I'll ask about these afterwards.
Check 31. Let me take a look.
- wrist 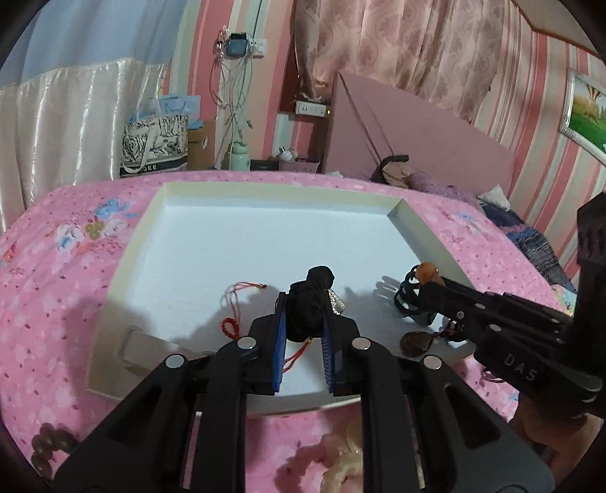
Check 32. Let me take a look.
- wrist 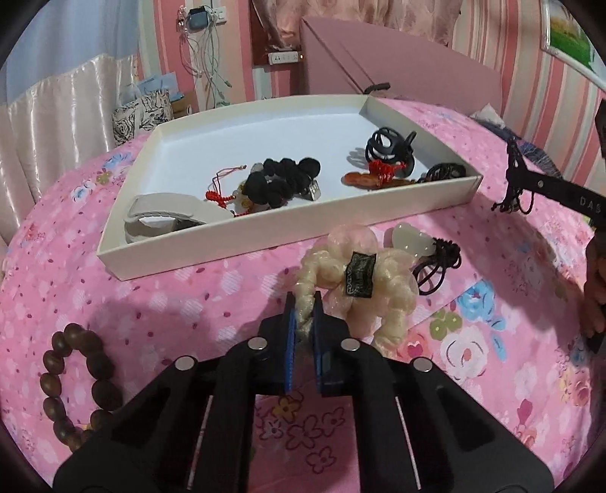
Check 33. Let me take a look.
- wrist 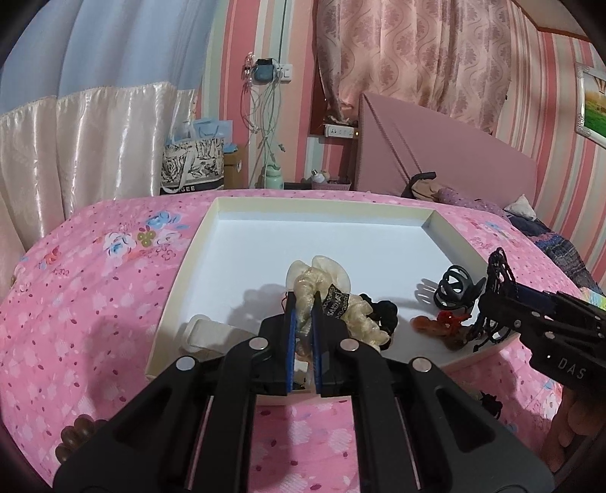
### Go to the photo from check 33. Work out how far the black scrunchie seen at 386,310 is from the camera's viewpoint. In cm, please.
16.9

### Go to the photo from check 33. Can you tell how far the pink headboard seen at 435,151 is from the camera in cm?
105.3

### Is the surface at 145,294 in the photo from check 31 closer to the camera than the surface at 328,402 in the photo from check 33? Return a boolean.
false

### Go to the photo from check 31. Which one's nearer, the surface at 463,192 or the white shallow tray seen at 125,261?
white shallow tray seen at 125,261

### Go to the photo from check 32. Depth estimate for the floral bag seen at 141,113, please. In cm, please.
51.6

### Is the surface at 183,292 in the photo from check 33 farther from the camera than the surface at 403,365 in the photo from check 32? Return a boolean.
true

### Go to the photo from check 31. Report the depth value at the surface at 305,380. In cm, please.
13.6

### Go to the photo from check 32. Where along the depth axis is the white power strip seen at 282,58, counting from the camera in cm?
84.6

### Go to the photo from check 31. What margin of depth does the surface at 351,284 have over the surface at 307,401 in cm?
8.9

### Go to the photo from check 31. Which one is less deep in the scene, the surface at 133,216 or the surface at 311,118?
surface at 133,216

